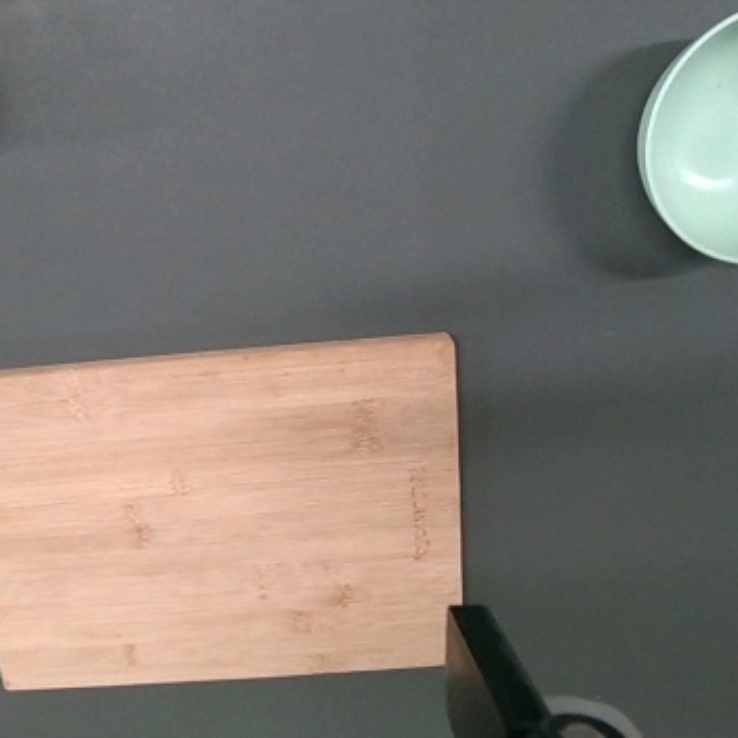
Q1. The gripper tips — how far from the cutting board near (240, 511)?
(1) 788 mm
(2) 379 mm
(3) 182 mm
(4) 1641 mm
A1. 2

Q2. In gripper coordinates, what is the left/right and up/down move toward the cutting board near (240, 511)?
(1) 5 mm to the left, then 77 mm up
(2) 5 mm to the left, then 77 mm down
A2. 2

